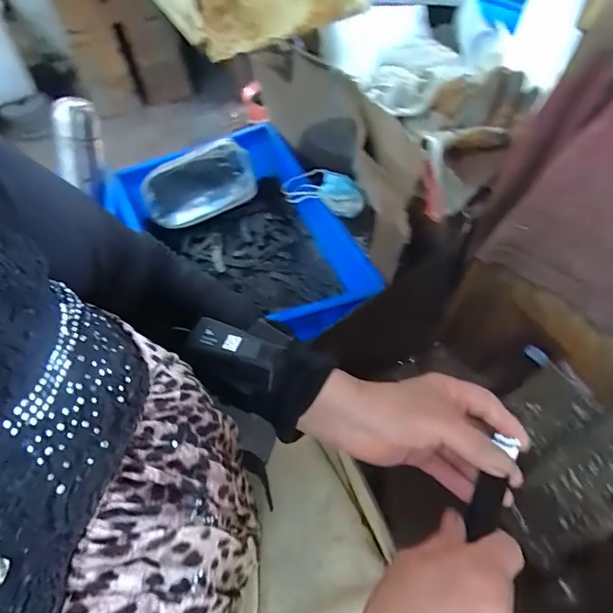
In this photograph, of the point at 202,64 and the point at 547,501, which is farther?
the point at 202,64

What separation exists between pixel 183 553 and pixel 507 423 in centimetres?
25.8

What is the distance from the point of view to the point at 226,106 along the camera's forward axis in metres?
1.883

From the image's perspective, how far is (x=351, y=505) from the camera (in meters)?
0.473

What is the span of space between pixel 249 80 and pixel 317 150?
1249 millimetres

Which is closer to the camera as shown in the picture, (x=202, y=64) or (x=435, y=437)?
(x=435, y=437)

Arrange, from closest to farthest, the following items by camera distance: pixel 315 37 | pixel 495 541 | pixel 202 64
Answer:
1. pixel 495 541
2. pixel 315 37
3. pixel 202 64

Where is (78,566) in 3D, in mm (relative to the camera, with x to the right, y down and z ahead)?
(-84, 96, 164)

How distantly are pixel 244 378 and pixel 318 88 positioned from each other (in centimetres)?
43.9

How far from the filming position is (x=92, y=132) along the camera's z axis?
68.7 centimetres

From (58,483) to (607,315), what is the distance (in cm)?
40.1

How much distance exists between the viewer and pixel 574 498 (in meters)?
0.432

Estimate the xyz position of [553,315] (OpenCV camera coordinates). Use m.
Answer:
(0.240, 0.008, 0.418)

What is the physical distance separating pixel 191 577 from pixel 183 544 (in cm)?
1.8

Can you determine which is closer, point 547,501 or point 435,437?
point 435,437

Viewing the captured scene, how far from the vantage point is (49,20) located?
1.770 m

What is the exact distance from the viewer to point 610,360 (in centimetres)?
38.0

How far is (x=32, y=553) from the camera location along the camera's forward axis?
0.518ft

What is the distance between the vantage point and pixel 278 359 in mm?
289

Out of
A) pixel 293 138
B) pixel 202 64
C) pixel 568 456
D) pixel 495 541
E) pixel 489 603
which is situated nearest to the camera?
pixel 489 603

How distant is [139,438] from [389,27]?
0.712m

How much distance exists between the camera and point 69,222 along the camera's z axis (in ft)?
0.842

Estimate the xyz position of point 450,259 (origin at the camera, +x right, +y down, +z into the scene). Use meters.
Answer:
(0.186, -0.061, 0.555)
